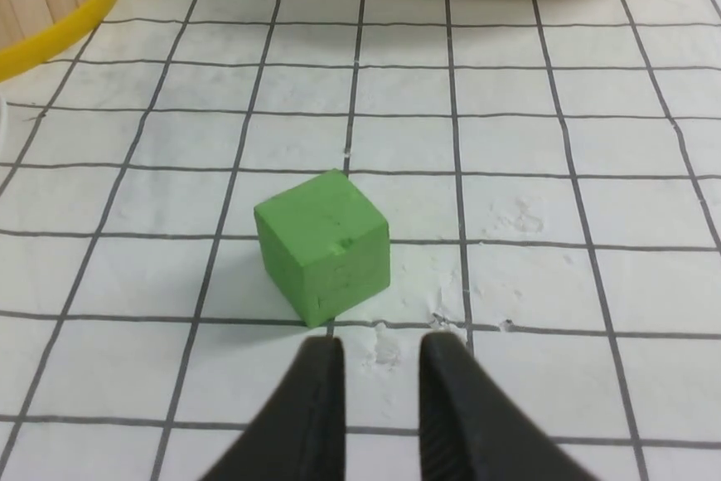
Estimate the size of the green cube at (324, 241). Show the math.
Actual span: about 4.6 cm
Endpoints: (294, 187), (358, 303)
Span in pixels = sqrt((358 - 294)^2 + (303 - 187)^2) = 132 px
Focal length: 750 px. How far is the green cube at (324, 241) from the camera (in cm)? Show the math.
Depth = focal length * actual span / span in pixels = 750 * 4.6 / 132 = 26.1 cm
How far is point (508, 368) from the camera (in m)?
0.246
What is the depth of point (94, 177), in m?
0.322
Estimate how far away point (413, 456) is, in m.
0.225
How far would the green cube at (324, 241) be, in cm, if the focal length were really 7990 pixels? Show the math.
Depth = focal length * actual span / span in pixels = 7990 * 4.6 / 132 = 278.4 cm
